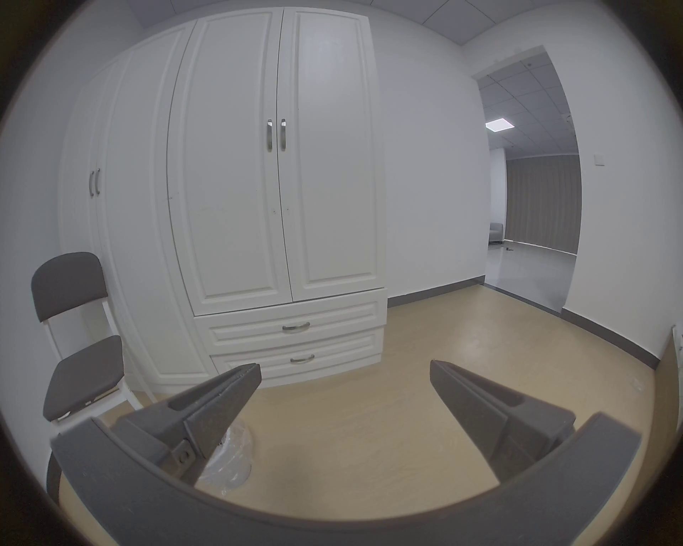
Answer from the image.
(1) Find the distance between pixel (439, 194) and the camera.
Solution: Approximately 135.4 centimeters.
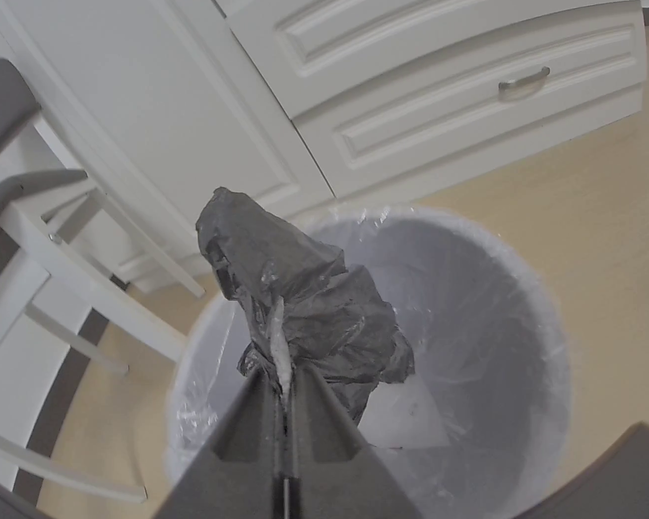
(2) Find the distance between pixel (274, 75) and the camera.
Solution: Approximately 31.6 centimeters.
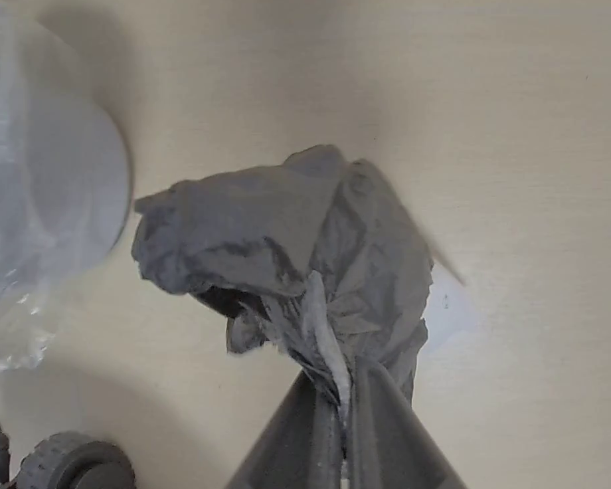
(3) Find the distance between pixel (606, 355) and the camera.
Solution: Approximately 22.4 centimeters.
